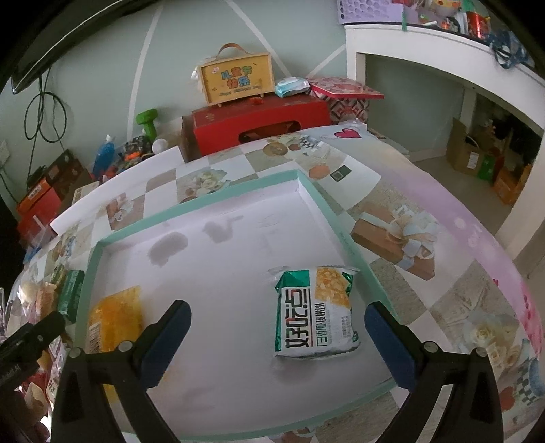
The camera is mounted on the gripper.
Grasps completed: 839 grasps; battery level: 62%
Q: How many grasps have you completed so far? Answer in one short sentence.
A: I have completed 839 grasps.
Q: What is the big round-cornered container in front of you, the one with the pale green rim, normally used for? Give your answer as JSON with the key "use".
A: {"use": "holding or carrying things"}
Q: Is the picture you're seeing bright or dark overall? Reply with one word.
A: Bright
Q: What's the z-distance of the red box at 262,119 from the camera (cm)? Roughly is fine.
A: 42
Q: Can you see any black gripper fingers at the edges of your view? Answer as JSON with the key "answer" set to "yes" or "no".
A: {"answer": "yes"}
